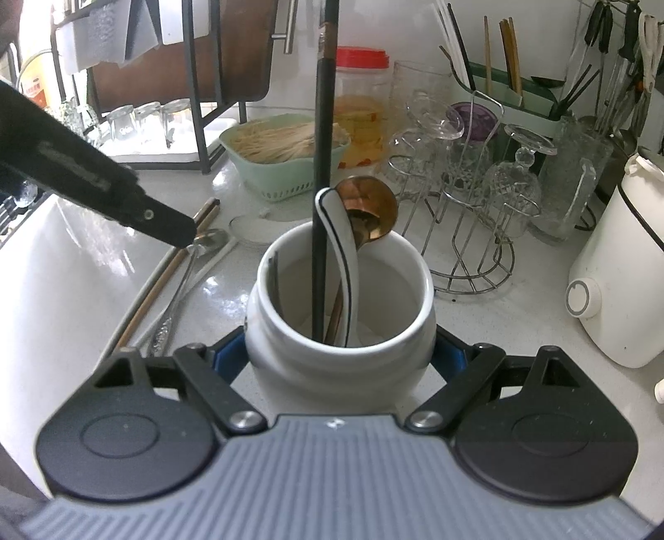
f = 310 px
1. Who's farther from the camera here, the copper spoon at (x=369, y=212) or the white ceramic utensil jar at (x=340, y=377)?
The copper spoon
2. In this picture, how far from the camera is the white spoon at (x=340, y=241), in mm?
106 mm
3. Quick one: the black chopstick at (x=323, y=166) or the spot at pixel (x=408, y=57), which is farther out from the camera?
The spot at pixel (x=408, y=57)
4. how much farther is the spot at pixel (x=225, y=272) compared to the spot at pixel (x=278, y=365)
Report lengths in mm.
182 mm
